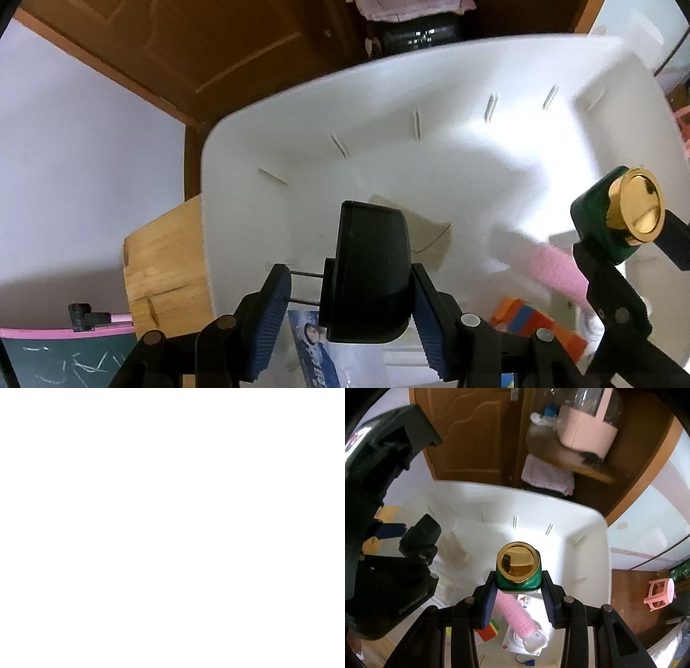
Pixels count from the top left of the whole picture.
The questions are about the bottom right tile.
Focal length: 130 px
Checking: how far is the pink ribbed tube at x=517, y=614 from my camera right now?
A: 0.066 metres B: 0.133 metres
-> B
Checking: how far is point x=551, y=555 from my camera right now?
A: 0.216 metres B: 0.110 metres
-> A
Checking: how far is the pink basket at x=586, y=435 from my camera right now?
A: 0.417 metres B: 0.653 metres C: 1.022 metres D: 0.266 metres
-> D
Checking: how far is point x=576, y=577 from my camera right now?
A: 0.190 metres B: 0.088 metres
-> A
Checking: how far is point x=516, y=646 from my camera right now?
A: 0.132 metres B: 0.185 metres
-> A
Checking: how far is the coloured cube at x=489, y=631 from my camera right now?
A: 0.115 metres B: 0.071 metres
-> A
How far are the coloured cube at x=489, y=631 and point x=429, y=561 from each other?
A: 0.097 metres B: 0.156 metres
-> A
